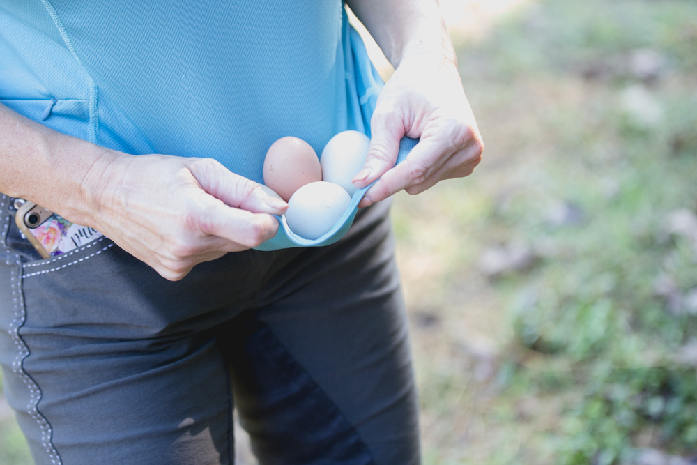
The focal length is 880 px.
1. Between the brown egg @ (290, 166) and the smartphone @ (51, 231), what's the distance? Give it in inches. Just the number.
7.0
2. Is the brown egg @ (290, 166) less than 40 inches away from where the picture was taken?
Yes
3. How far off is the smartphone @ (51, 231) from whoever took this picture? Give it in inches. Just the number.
24.5
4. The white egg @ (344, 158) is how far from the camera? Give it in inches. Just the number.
27.8
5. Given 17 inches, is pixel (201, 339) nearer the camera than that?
No
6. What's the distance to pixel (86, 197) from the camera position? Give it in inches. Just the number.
23.5
